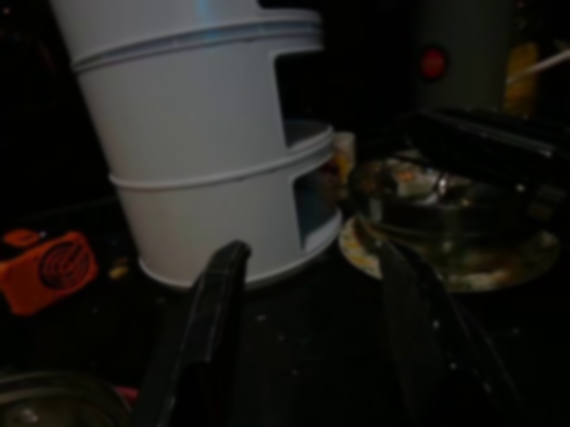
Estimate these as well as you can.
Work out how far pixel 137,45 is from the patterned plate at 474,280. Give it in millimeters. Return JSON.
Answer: {"result_mm": 311}
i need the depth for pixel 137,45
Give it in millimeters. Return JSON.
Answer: {"result_mm": 255}
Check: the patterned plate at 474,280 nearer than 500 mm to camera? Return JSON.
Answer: {"result": true}
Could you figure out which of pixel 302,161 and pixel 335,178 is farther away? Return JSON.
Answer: {"result": "pixel 335,178"}
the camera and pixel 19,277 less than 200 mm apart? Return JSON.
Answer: {"result": false}
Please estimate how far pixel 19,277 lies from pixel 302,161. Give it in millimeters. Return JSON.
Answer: {"result_mm": 277}
